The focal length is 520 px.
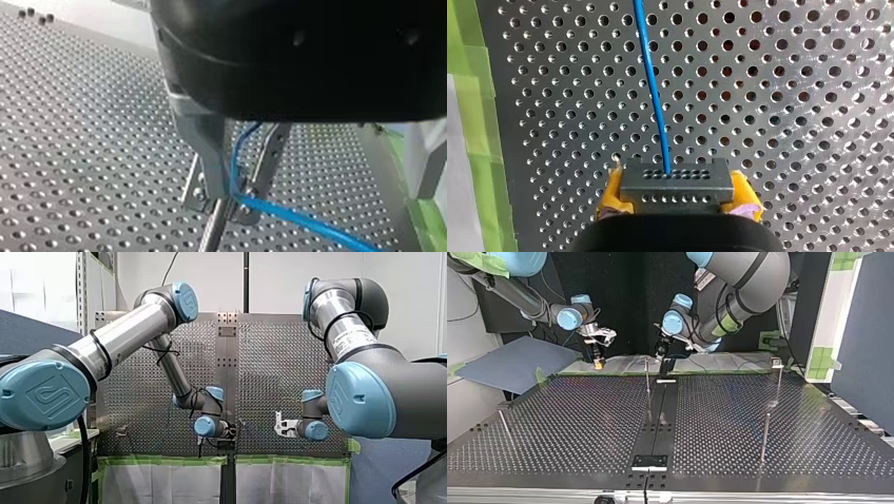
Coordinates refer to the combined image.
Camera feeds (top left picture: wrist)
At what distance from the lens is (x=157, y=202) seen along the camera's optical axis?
41.5 cm

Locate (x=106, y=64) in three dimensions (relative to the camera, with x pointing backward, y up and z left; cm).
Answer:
(-70.9, 7.8, 15.0)

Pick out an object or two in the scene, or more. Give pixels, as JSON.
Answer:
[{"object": "forked clip", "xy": [255, 176]}, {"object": "blue cable", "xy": [356, 247]}]

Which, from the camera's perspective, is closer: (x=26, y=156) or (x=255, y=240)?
(x=255, y=240)

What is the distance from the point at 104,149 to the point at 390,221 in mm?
281

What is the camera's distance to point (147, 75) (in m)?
0.723

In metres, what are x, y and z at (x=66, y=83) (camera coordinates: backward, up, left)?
(-0.604, 0.045, 0.171)

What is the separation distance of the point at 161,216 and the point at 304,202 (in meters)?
0.152

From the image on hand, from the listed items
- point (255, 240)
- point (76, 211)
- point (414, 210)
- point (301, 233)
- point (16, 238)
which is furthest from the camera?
point (414, 210)

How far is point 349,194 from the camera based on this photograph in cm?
53.7

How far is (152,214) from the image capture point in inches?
15.59

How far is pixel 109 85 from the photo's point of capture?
64.0cm

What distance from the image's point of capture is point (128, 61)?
753mm

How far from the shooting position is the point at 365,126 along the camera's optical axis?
31.64 inches

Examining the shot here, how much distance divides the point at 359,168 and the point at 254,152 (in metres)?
0.141

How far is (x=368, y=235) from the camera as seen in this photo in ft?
1.504

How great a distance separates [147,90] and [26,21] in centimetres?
24.6

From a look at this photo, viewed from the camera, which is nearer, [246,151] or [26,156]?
[26,156]
